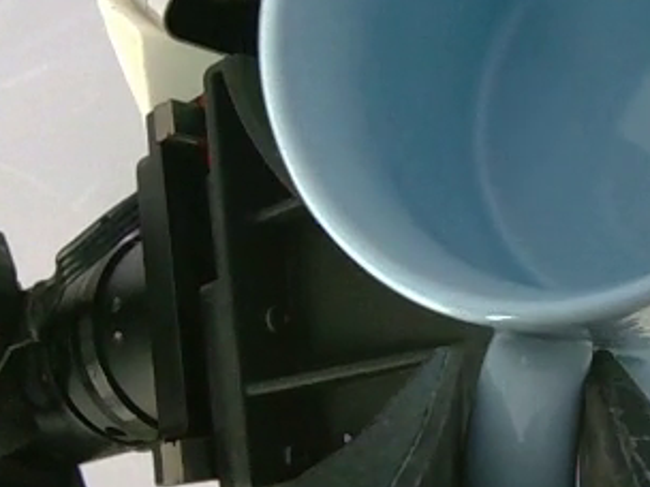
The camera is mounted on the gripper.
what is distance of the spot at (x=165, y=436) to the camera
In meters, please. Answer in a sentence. The spot at (x=165, y=436) sits 0.215m from the camera.
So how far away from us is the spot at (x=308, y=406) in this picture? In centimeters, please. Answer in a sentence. The estimated depth of the spot at (x=308, y=406) from the camera is 20.5cm.
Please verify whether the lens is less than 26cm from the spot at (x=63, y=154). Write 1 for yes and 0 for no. 0
